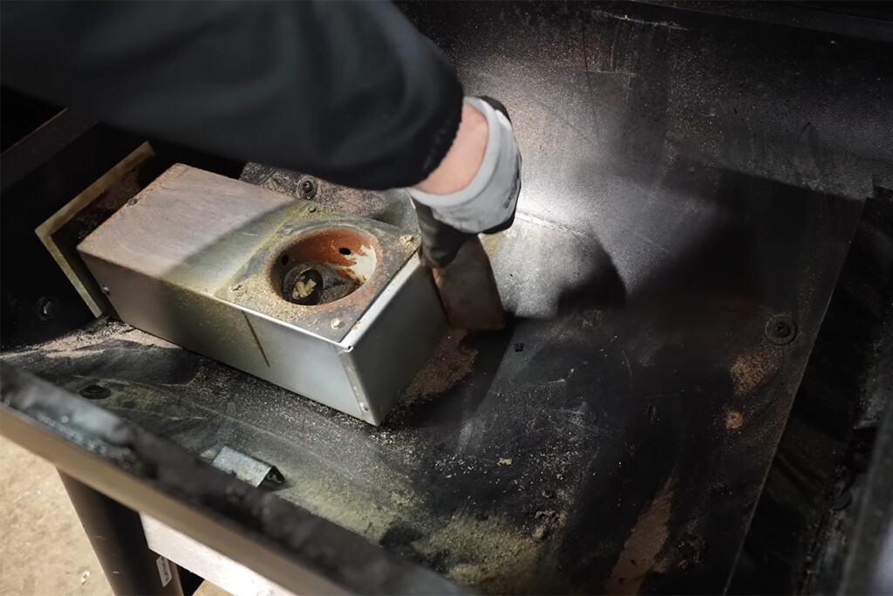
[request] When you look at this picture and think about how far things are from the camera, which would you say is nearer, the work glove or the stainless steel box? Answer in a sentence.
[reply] Of the work glove and the stainless steel box, the camera is closer to the work glove.
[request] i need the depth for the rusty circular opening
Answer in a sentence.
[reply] Looking through the camera, the rusty circular opening is about 1082 mm away.
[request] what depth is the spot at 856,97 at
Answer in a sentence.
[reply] Measured from the camera, the spot at 856,97 is 1033 mm away.
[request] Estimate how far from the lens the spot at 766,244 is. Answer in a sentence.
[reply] The depth of the spot at 766,244 is 1069 mm.
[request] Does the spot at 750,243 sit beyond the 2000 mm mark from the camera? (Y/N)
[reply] N.
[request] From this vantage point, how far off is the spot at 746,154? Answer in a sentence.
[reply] In this image, the depth of the spot at 746,154 is roughly 1084 mm.
